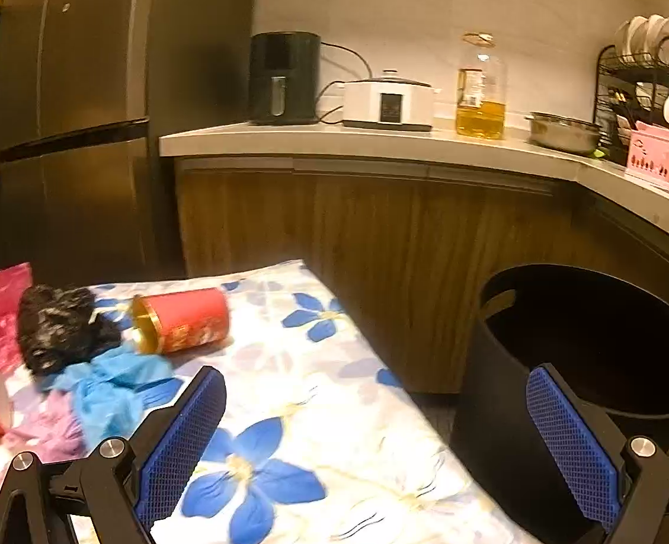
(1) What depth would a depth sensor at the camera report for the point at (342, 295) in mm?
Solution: 900 millimeters
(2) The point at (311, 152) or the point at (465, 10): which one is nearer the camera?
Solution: The point at (311, 152)
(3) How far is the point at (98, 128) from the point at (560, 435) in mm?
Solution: 939 millimeters
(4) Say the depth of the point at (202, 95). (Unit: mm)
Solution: 942 millimeters
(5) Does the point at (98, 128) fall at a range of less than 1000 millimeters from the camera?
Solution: Yes
